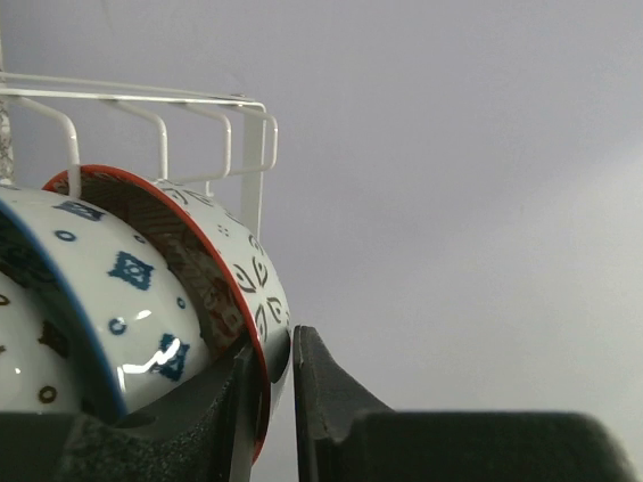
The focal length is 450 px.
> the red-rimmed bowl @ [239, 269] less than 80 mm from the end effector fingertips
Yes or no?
yes
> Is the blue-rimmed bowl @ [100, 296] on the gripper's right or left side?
left
